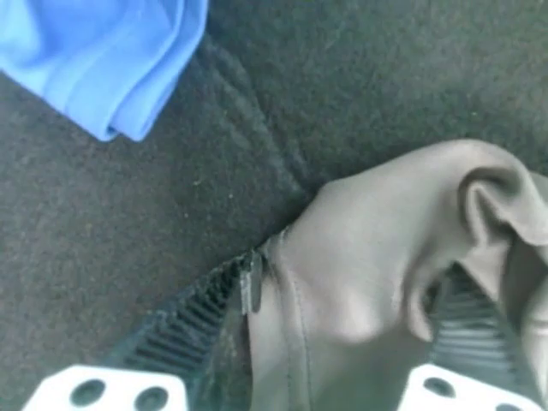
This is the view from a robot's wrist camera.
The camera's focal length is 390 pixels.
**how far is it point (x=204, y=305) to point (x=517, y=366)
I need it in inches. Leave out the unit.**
3.3

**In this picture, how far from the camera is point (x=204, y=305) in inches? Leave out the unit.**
4.6

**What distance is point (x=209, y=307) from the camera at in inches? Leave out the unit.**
4.6

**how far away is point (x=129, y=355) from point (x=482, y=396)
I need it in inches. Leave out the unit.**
3.2

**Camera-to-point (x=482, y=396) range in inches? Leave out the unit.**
3.3

